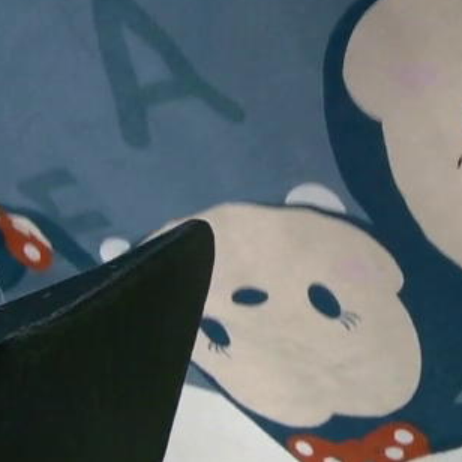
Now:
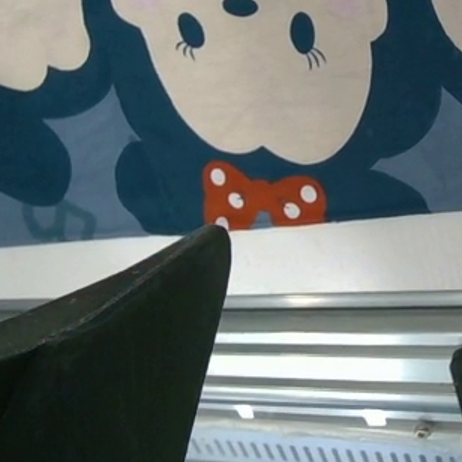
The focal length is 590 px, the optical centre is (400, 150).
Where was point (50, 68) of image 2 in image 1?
hidden
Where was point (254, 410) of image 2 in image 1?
out of view
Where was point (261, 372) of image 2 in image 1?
out of view
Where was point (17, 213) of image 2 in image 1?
hidden
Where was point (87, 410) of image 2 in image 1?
on the gripper
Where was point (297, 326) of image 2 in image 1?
out of view
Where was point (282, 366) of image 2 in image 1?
out of view
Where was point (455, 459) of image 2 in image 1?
out of view
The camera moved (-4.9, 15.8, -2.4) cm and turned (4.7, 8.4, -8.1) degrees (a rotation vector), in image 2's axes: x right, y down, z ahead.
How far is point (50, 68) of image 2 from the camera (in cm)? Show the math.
In image 1: hidden, so can't triangulate
Depth ≈ 32.4 cm
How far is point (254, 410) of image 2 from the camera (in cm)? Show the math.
In image 1: out of view, so can't triangulate
Depth ≈ 41.1 cm
